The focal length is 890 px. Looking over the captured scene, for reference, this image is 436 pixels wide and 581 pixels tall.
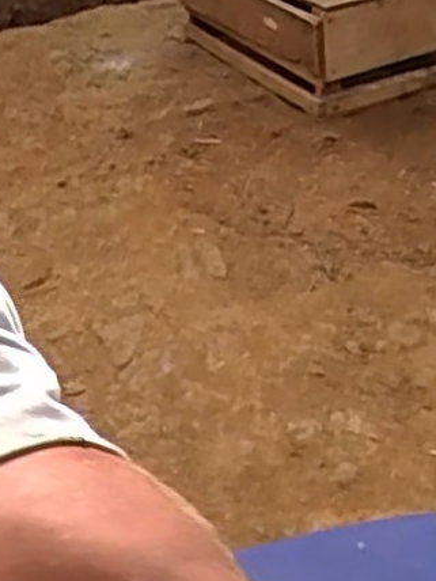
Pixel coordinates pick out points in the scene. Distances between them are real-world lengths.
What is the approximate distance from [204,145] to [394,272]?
48.3 centimetres

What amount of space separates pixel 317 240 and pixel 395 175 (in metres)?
0.21

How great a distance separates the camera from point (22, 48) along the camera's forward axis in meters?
2.03

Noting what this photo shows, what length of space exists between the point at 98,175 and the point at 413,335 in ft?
2.09

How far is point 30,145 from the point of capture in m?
1.60

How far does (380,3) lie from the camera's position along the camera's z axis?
150.8 centimetres

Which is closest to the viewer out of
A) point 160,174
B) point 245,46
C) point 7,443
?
point 7,443

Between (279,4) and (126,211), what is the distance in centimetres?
48.4

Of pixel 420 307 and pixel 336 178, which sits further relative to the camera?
pixel 336 178

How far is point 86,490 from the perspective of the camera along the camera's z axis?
0.787 ft

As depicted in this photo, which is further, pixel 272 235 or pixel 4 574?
pixel 272 235

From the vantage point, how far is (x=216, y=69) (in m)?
1.78

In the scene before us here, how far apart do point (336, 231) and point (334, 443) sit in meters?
0.42

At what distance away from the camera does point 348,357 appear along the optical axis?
1.04m

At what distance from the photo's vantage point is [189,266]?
1.22 m

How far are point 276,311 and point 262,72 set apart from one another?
2.301 ft

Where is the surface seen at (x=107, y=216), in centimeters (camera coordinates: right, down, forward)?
(-16.7, -11.4, 135.9)

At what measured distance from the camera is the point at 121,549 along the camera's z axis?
0.23 meters

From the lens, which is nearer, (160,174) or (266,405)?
(266,405)

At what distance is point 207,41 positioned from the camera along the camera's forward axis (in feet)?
6.11

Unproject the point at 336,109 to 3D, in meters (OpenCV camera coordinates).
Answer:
(0.208, -0.320, 1.545)

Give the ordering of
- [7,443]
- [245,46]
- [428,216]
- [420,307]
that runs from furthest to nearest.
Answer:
[245,46] > [428,216] > [420,307] > [7,443]

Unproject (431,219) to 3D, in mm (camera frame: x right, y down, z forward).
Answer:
(309, -104, 1275)
